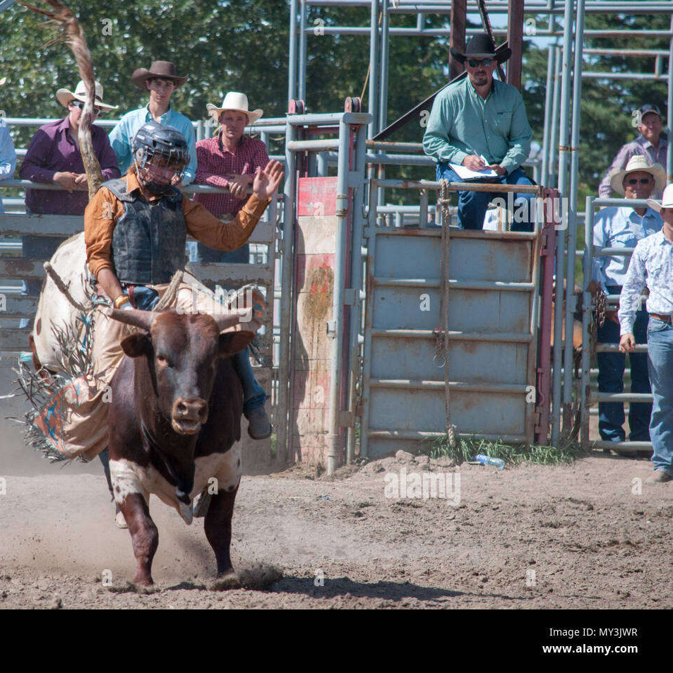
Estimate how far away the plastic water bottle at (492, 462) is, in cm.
1737.5
